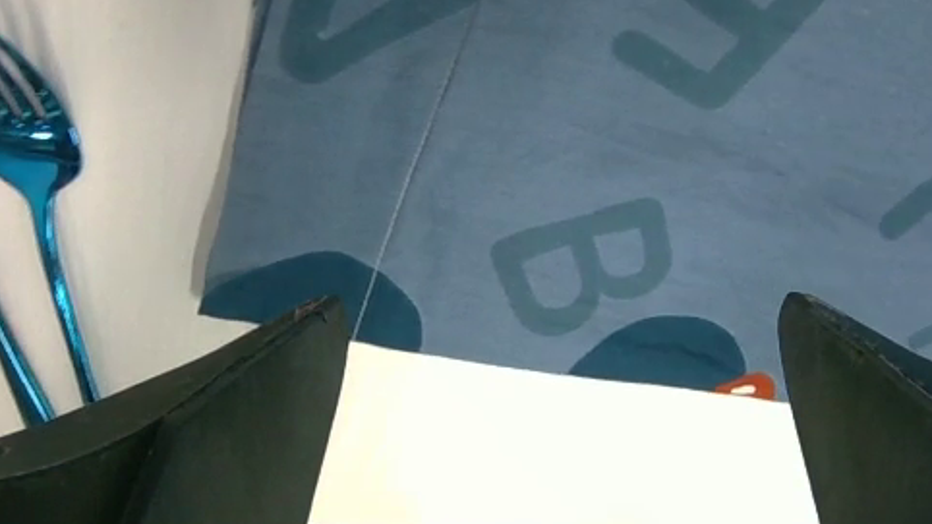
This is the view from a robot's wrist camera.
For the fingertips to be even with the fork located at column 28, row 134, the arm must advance 2.4 inches.
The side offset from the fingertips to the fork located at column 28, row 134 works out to 5.5 inches left.
